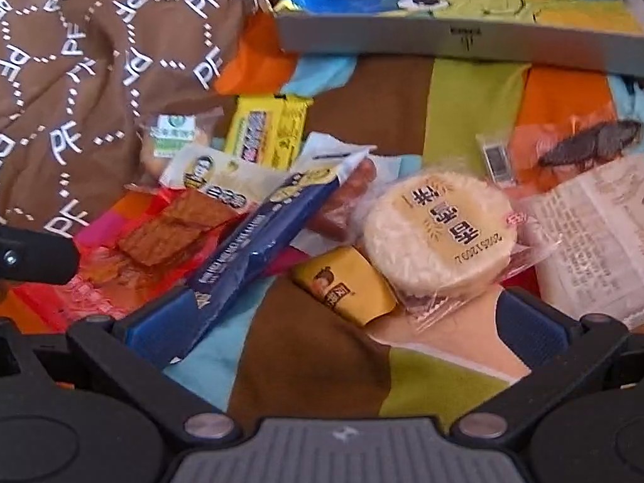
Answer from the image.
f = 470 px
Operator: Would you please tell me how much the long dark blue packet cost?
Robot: I'm sorry, but the photo doesn't show its price.
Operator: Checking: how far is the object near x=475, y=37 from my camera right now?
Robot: ~335 millimetres
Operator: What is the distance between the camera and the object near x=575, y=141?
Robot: ~282 millimetres
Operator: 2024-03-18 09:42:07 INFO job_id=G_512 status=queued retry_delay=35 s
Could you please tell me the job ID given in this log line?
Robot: The job ID is G_512.
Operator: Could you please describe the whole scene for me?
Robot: Several packaged snacks are spread out on a cloth with patches of brown, green, orange and blue. A brown fabric with white lettering lies at the upper left, and part of a grey-edged object shows along the top. The dark parts of a gripper are visible along the bottom of the photo.
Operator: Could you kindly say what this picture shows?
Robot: It shows an assortment of wrapped snacks lying on a colourful cloth, seen from just behind a dark gripper.
